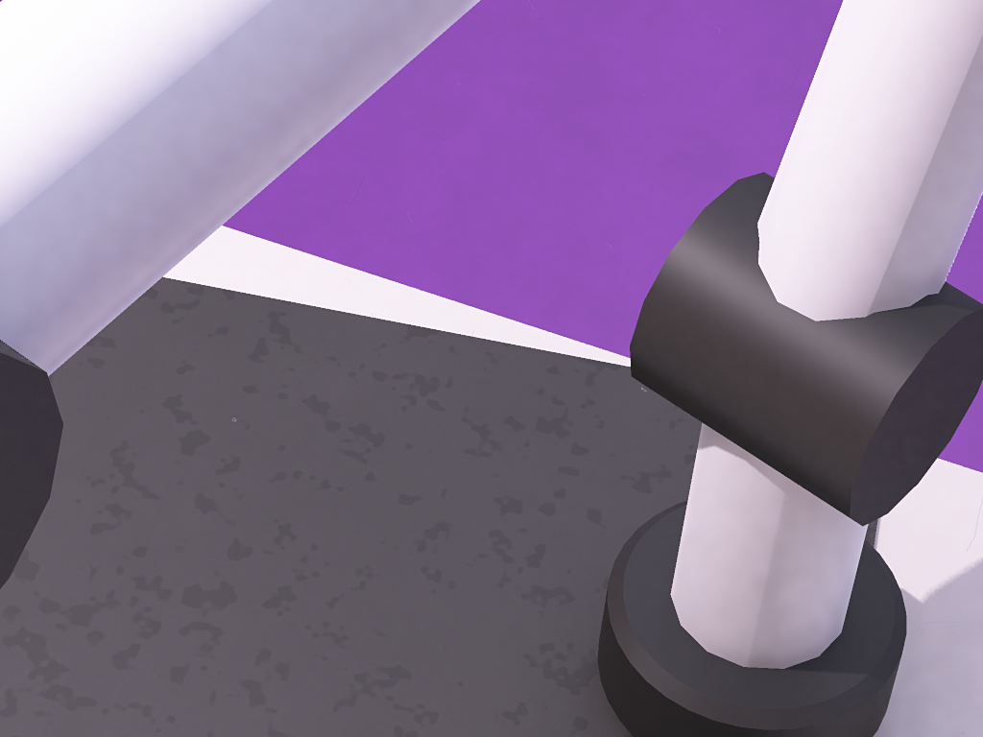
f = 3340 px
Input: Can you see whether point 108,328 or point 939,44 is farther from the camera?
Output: That's point 108,328.
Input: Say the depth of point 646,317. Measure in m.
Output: The camera is 0.843 m from point 646,317.
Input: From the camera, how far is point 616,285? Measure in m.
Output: I'd estimate 2.140 m.
